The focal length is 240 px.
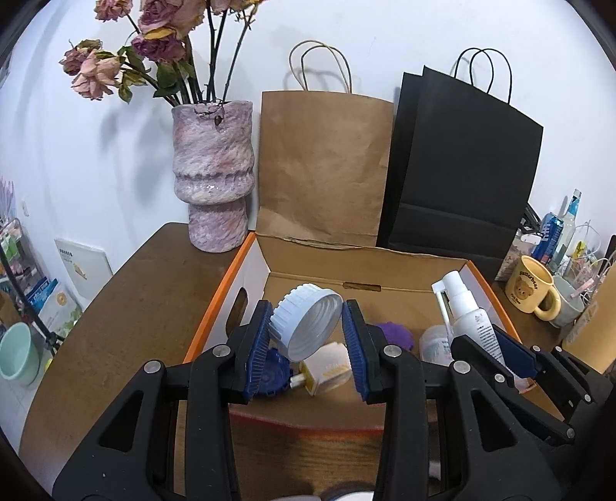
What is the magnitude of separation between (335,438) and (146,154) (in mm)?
571

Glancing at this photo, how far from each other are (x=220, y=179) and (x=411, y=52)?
0.376 metres

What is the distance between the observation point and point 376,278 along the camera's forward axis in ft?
1.087

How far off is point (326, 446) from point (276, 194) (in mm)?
348

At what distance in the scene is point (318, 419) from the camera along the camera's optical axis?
173 mm

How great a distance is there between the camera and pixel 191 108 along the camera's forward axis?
23.9cm

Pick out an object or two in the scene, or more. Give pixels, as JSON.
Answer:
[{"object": "white ribbed lid", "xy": [304, 324]}]

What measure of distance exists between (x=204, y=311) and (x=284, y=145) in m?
0.262

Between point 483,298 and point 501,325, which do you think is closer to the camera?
point 501,325

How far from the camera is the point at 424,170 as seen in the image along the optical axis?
28.1 centimetres

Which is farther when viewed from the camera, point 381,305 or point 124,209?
point 124,209

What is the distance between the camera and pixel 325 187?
1.140 feet

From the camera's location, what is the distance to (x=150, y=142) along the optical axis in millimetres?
385

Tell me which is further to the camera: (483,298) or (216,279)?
(216,279)

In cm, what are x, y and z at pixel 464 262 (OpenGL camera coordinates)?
(24.1, -2.8, -30.4)

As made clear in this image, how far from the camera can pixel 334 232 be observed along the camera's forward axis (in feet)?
1.223

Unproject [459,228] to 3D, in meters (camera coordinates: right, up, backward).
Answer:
(0.240, 0.025, -0.315)

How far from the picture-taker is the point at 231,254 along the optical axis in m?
0.377
